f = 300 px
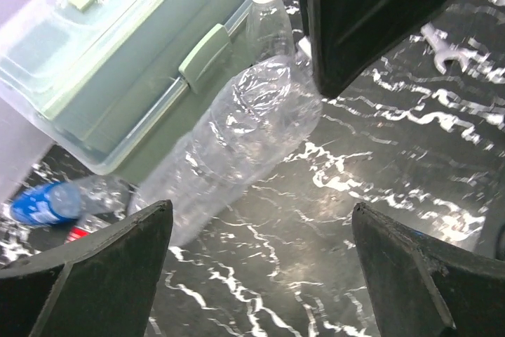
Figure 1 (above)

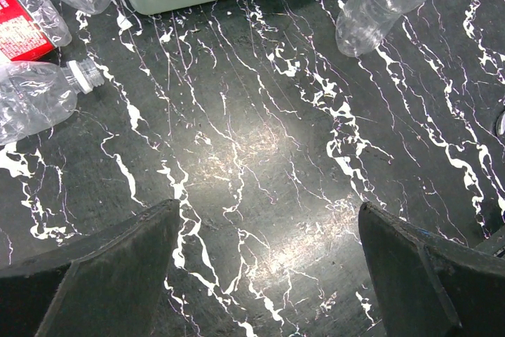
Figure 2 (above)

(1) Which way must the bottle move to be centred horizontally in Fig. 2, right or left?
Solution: Right.
